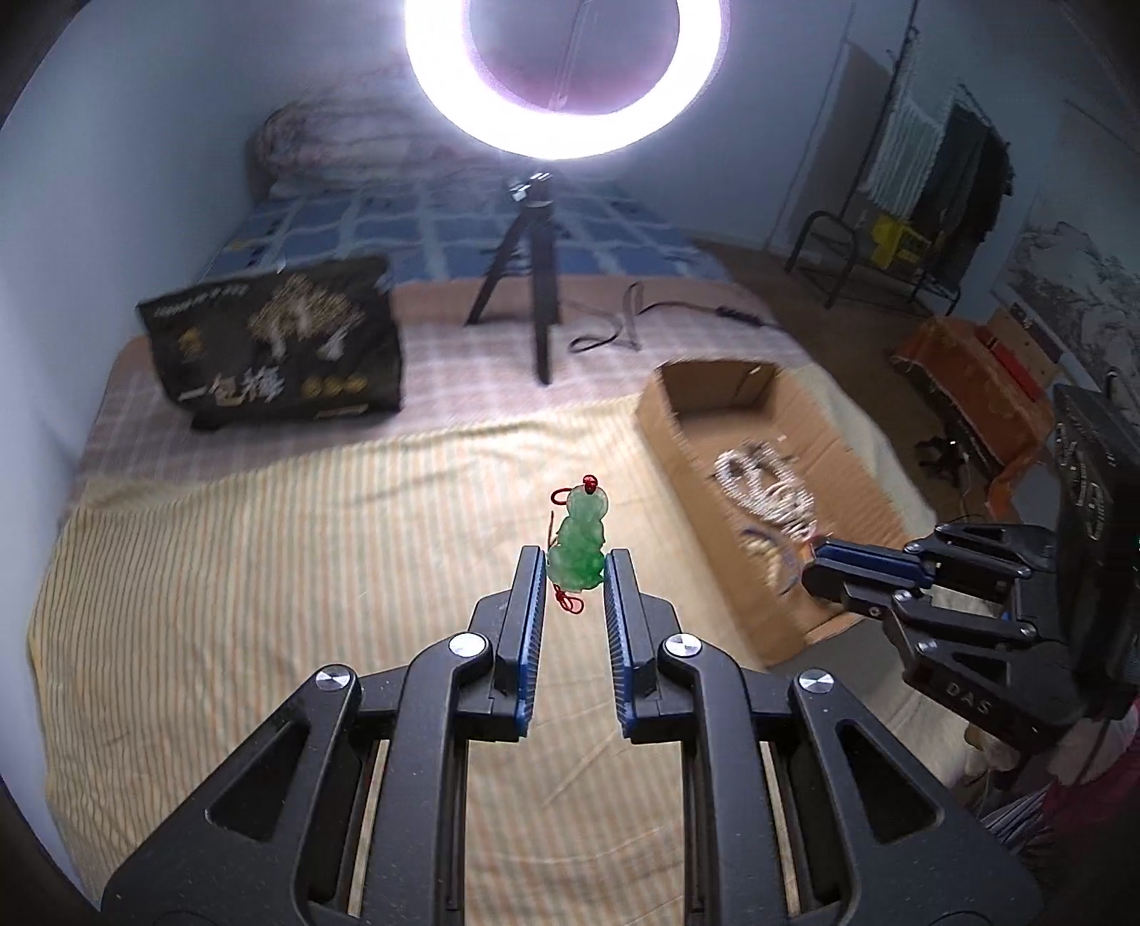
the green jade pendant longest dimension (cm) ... 3.1
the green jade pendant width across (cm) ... 1.3
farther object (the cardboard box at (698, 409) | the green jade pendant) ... cardboard box
